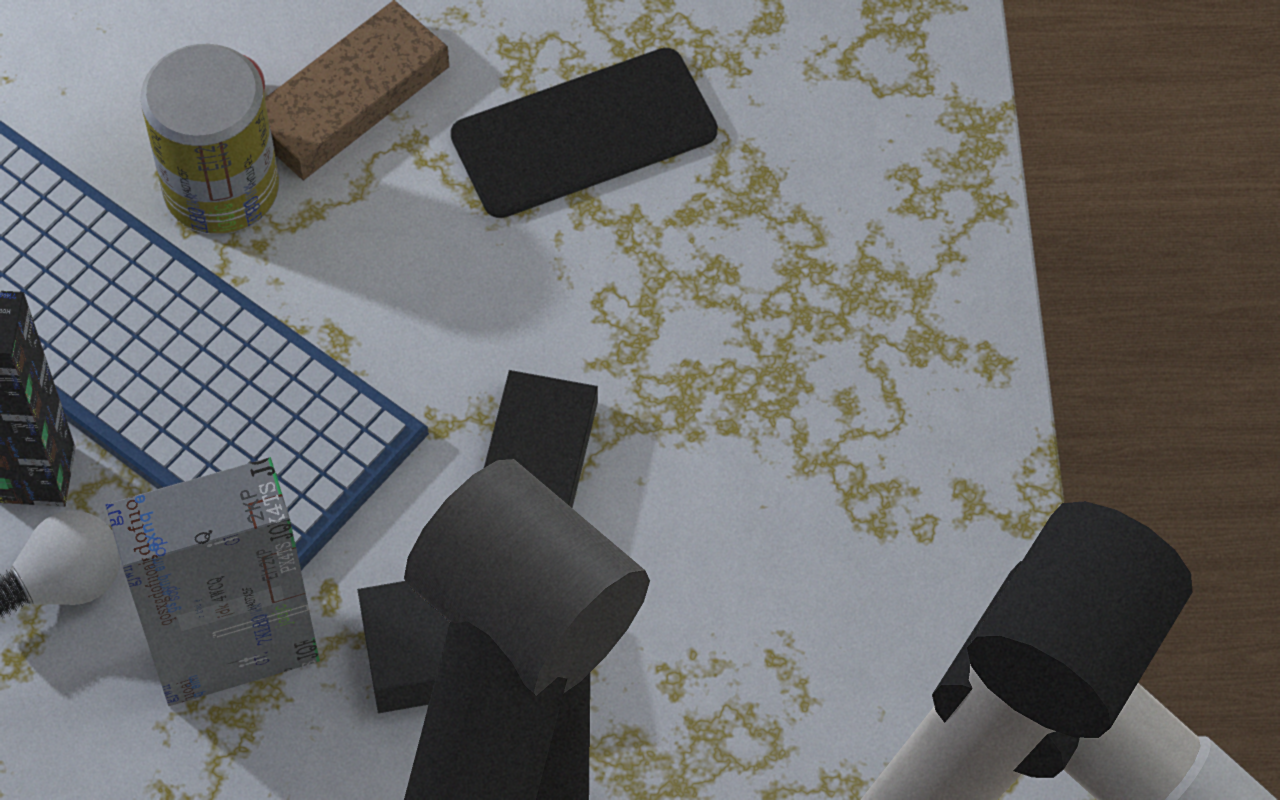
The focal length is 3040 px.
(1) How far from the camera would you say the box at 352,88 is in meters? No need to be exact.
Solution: 1.9
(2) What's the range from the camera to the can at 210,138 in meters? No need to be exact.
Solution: 1.8
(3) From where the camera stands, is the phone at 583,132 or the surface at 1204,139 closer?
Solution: phone at 583,132
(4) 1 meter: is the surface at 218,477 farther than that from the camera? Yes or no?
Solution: yes
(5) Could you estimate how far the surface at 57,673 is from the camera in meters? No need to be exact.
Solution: 1.8
